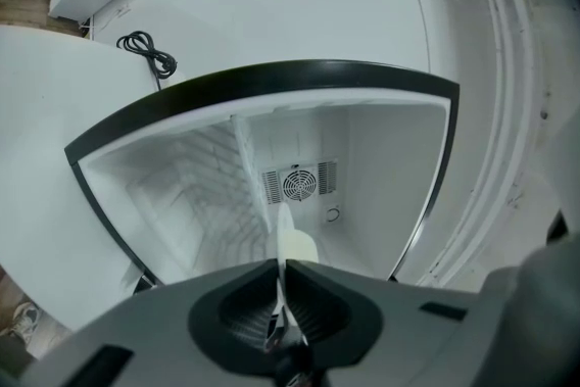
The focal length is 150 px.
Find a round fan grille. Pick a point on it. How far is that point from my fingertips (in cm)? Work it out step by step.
Where the fingertips would meet: pixel (292, 254), depth ≈ 11.0 cm
Round fan grille: pixel (298, 185), depth ≈ 35.5 cm
Ahead = object depth − fingertip depth = 35.5 − 11.0 = 24.5 cm
Right of the fingertips ≈ 3.0 cm
Down from the fingertips ≈ -4.9 cm
Total distance = √(ahead² + right² + down²) = √(24.5² + 3.0² + (-4.9)²) = 25.2 cm
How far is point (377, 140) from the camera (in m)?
0.247
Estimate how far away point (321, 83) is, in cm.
9.5
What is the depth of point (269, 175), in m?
0.348
